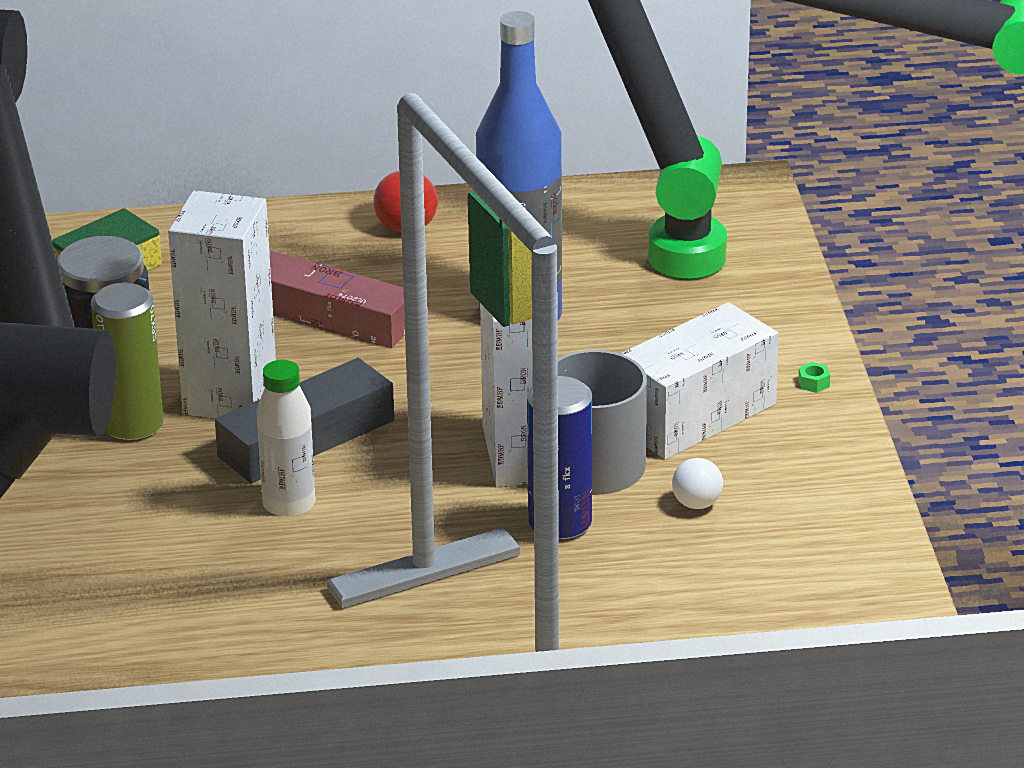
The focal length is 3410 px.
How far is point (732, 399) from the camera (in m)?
2.94
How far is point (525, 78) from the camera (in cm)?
296.7
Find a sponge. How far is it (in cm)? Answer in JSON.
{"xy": [498, 266], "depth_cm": 246.1}
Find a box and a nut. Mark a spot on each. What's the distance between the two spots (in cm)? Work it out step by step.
Box: pixel (706, 377), depth ≈ 290.9 cm
Nut: pixel (814, 377), depth ≈ 299.9 cm
Difference across the image ≈ 10.0 cm
Depth difference = 299.9 − 290.9 = 9.0 cm
Distance = √(difference across the image² + depth difference²) = √(10.0² + 9.0²) = 13.5 cm
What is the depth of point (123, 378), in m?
2.91
